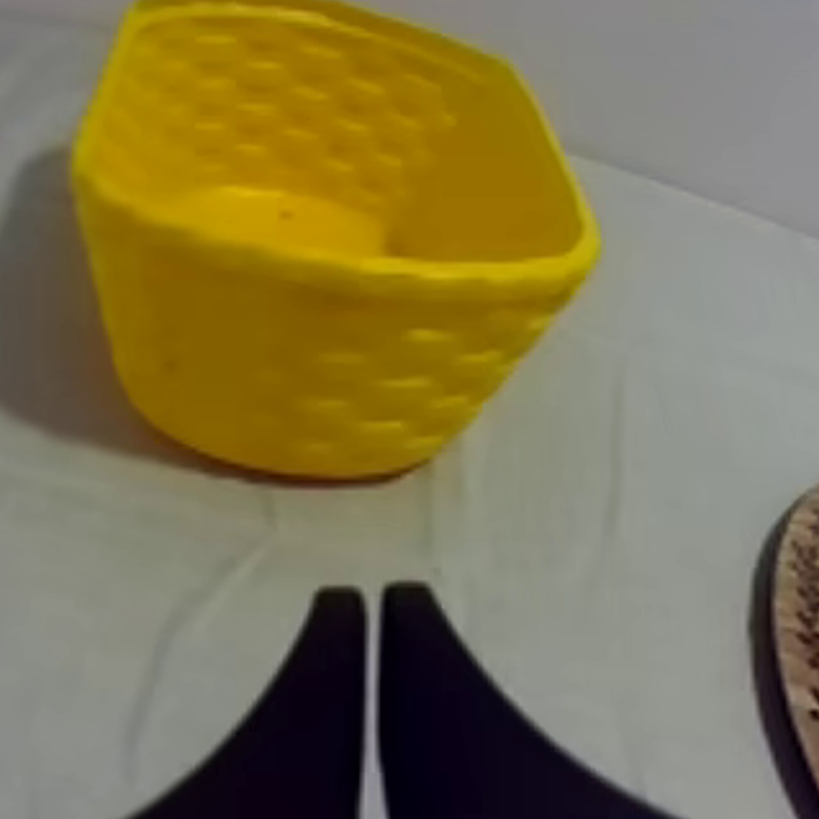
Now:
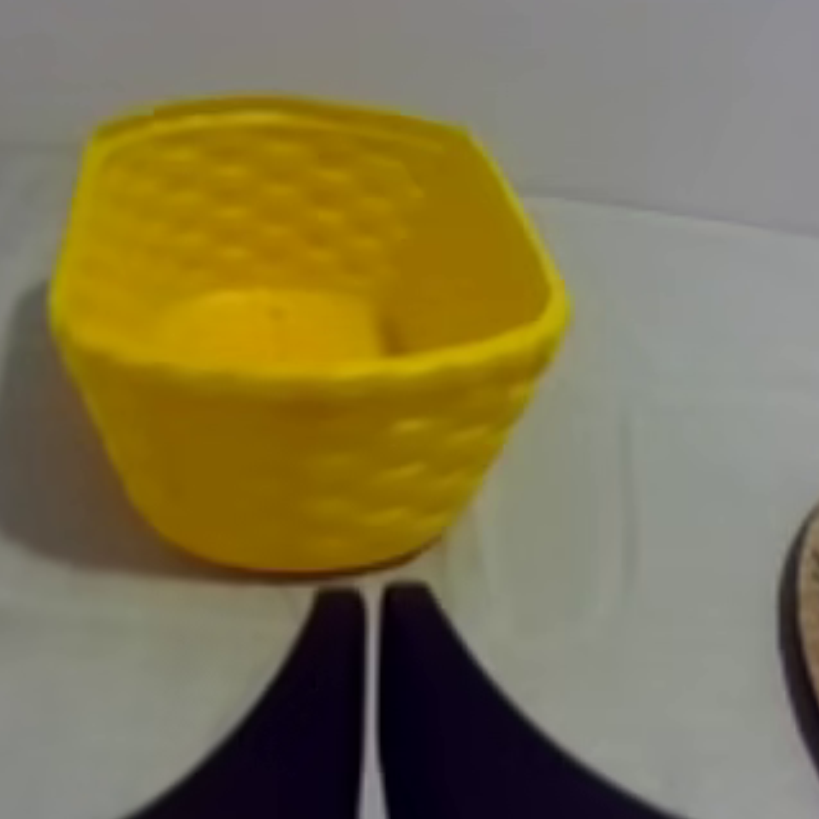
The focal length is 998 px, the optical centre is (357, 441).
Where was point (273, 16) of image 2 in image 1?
out of view
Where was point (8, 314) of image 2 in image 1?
[13, 175]
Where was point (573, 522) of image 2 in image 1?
[559, 471]
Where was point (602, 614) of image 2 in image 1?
[578, 566]
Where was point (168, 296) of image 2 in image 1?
[180, 180]
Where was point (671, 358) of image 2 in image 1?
[672, 329]
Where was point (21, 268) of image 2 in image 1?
[31, 134]
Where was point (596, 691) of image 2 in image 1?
[565, 642]
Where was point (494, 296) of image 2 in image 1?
[518, 228]
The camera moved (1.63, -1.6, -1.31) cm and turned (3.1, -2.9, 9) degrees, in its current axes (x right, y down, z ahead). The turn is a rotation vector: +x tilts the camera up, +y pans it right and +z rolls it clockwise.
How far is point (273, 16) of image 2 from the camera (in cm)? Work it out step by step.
Same point in image 1: out of view, so can't triangulate
Estimated depth ≈ 63.6 cm
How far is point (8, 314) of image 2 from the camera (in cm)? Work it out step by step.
Same point in image 1: (13, 175)
Lens distortion: too large to triangulate
Estimated depth ≈ 52.7 cm
